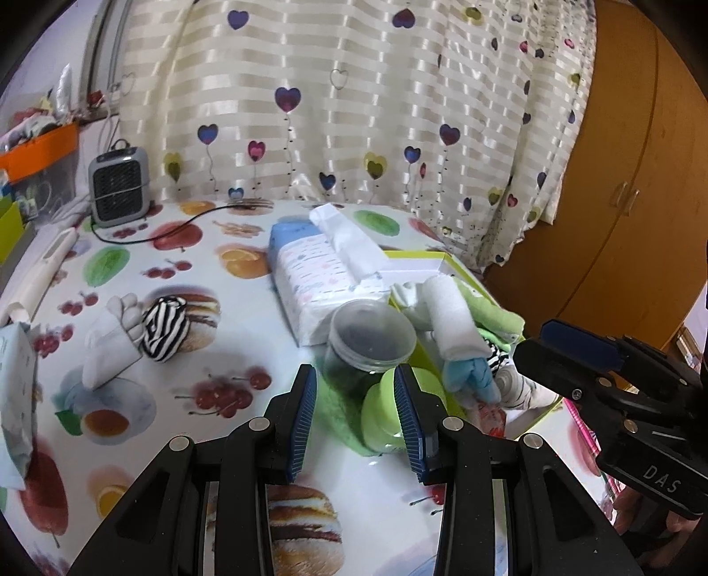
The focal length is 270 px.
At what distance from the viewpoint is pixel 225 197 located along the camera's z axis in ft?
1.763

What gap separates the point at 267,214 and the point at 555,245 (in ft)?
3.158

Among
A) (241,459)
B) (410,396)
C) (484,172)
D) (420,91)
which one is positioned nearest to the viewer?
(241,459)

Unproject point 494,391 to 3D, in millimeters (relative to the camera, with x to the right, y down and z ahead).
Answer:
(123, 78, 204)

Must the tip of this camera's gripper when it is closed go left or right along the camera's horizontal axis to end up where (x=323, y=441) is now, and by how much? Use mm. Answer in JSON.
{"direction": "left", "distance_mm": 23}

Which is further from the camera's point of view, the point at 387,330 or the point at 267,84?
the point at 267,84

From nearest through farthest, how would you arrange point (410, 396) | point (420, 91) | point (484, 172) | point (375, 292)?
point (410, 396) → point (375, 292) → point (420, 91) → point (484, 172)

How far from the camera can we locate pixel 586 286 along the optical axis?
68.4cm

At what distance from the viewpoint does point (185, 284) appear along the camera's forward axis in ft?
0.913

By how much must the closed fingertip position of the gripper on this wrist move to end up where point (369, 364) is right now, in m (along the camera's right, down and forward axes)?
(0.012, 0.011, 0.061)

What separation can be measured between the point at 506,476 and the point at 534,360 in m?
0.063

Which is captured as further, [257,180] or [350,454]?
[257,180]

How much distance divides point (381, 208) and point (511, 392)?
465 mm

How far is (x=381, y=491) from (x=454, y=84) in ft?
2.822

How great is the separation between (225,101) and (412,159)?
46.6 centimetres

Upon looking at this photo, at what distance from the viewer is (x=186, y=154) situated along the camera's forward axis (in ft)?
1.456

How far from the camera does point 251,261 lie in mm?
337

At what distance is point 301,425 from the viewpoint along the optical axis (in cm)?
8.6

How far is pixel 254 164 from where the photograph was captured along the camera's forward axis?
532mm

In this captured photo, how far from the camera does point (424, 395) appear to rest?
9.5 cm

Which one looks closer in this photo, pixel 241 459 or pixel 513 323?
pixel 241 459

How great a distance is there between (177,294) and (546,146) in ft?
3.475

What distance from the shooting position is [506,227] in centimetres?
87.4

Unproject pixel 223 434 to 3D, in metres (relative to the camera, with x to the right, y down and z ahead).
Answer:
(-0.099, 0.101, 0.173)

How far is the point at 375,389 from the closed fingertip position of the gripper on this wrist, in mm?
62

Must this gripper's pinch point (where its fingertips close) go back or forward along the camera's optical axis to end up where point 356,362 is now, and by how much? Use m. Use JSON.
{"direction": "forward", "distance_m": 0.063}

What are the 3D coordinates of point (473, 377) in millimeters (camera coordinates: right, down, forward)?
(97, 61, 198)
